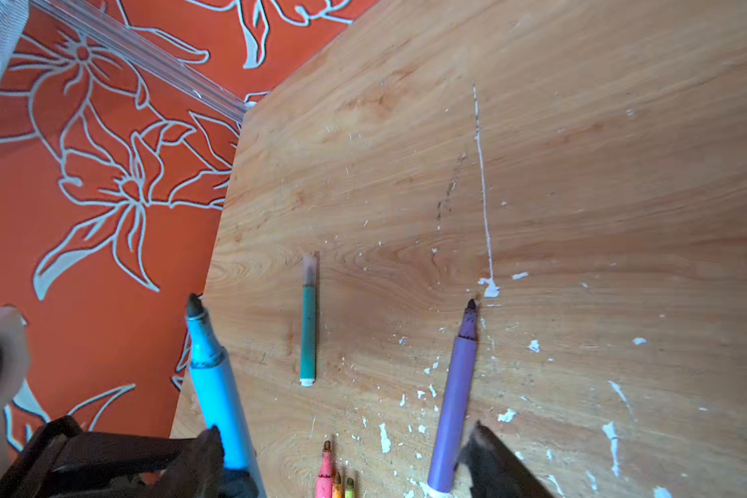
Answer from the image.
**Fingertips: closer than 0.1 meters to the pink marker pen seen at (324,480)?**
Nope.

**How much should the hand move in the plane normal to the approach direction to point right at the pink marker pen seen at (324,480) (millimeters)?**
Left: 15 millimeters, then down: 204 millimeters.

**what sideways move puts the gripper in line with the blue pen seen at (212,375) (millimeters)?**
Left: 50 millimeters.

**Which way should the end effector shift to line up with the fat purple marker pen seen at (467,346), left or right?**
Right.

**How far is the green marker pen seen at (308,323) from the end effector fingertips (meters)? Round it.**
~0.27 meters.

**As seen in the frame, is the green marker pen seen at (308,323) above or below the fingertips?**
Above.

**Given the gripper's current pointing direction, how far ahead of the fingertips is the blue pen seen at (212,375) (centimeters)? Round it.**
~3 centimeters.

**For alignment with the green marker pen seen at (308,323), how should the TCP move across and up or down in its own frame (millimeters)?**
Left: 37 millimeters, then down: 139 millimeters.

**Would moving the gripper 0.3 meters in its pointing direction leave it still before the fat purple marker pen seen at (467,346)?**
Nope.

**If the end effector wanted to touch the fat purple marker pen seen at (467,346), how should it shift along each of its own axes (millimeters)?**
Right: 85 millimeters, then down: 68 millimeters, then forward: 113 millimeters.

